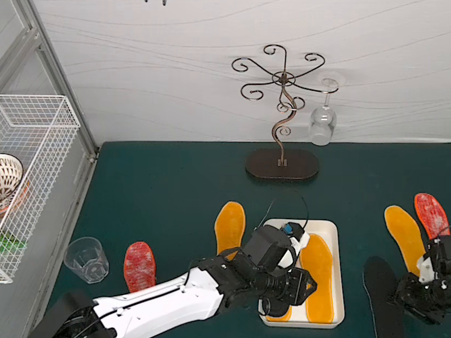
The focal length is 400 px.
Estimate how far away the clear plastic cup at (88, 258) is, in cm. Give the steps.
True span ≈ 12.2 cm
Endpoints: (68, 242), (108, 275)
Span in the image = √((108 − 68)² + (275 − 242)²) = 52 px
Depth = focal length × true span ÷ span in the image = 400 × 12.2 ÷ 52 = 93.8 cm
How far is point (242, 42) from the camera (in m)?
1.009
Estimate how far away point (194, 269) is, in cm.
59.7
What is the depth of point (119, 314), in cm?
47.0
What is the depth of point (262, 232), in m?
0.647
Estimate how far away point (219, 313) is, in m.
0.605
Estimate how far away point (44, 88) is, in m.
1.027
